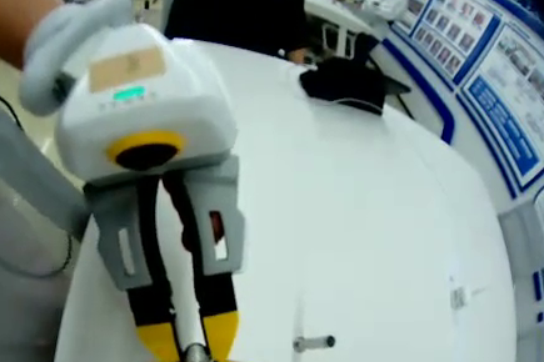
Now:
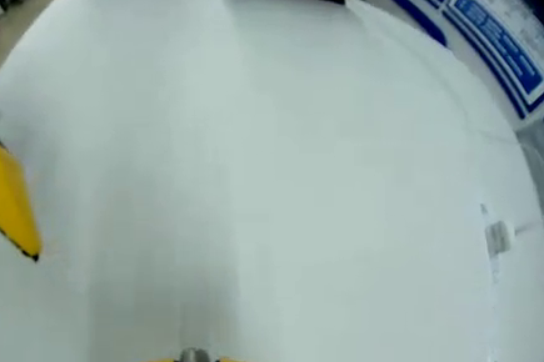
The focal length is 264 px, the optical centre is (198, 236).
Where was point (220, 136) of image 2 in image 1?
[314, 225]
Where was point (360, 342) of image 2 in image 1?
[372, 344]
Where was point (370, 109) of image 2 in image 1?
[388, 213]
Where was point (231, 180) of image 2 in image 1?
[320, 251]
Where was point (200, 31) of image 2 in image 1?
[298, 140]
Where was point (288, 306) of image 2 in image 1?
[342, 319]
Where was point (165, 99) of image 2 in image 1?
[285, 193]
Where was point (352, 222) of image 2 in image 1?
[371, 281]
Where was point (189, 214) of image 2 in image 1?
[301, 266]
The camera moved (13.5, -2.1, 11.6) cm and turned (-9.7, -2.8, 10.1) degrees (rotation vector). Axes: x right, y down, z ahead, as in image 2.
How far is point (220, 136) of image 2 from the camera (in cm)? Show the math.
Match in image 1: (314, 225)
Lens distortion: too large to triangulate
Depth ≈ 17.4 cm
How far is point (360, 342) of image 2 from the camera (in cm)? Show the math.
Match in image 1: (372, 344)
Lens distortion: too large to triangulate
Depth ≈ 13.9 cm
